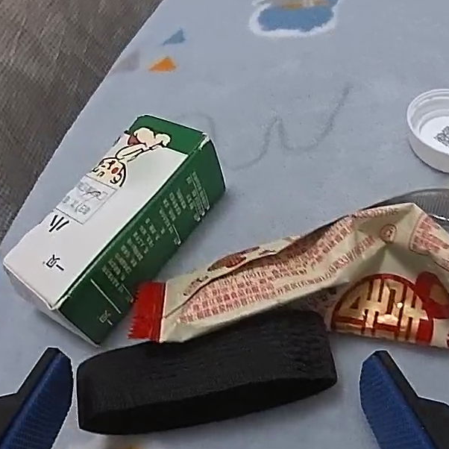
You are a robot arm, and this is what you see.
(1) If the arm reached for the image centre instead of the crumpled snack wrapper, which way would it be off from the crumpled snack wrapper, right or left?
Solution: left
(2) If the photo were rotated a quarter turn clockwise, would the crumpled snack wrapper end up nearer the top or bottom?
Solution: bottom
